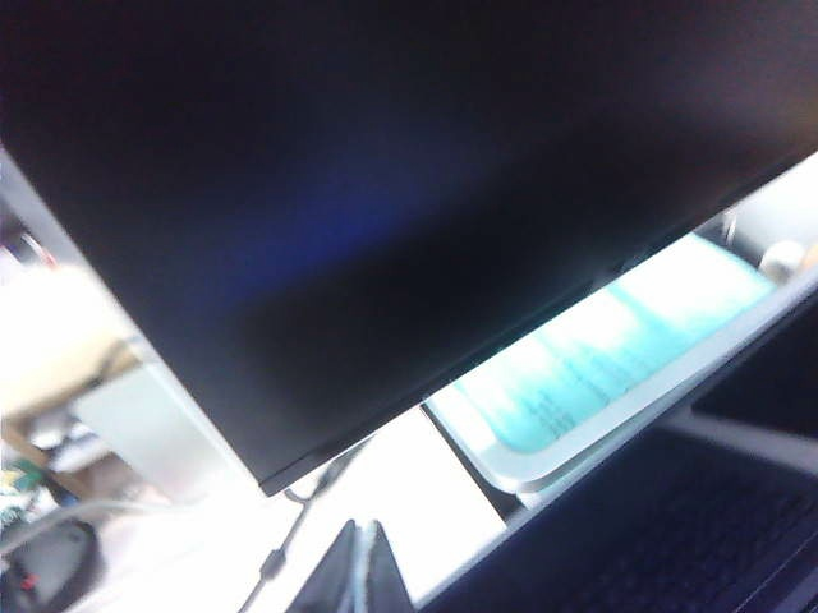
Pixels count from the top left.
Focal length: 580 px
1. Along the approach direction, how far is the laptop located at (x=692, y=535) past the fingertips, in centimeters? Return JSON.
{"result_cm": 21.4}
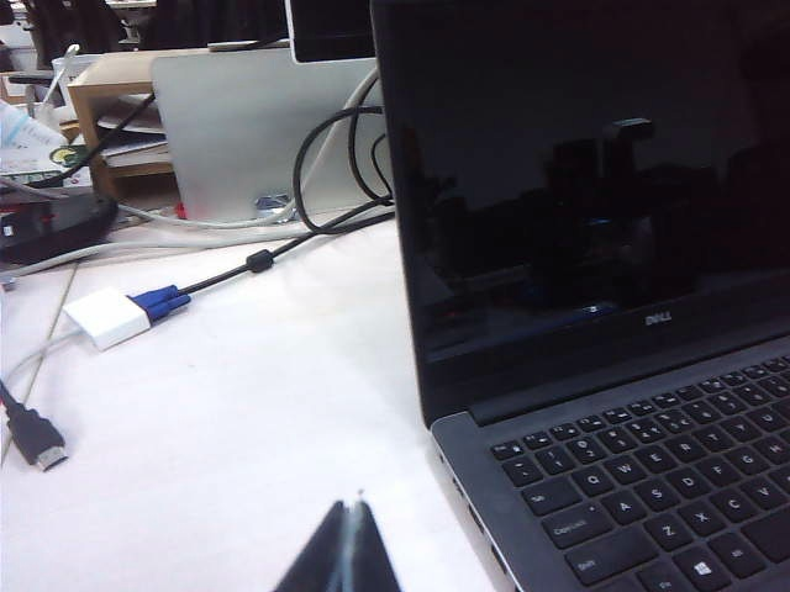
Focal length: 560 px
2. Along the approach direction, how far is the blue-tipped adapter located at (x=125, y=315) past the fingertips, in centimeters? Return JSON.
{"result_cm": 28.4}
